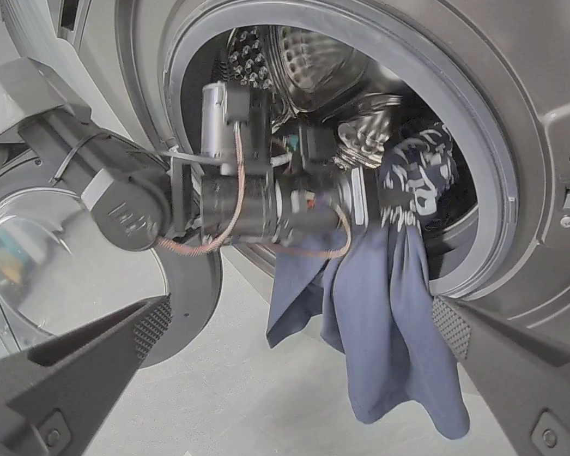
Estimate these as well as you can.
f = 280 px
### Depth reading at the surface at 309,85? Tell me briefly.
Maybe 48.8 centimetres.

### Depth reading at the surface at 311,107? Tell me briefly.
Maybe 52.0 centimetres.

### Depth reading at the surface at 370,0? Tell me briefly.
Maybe 9.5 centimetres.

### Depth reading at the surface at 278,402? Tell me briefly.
Maybe 59.8 centimetres.

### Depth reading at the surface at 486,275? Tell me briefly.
Maybe 17.9 centimetres.

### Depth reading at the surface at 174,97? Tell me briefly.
Maybe 23.5 centimetres.

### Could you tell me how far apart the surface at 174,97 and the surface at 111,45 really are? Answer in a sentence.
The distance is about 10.5 centimetres.

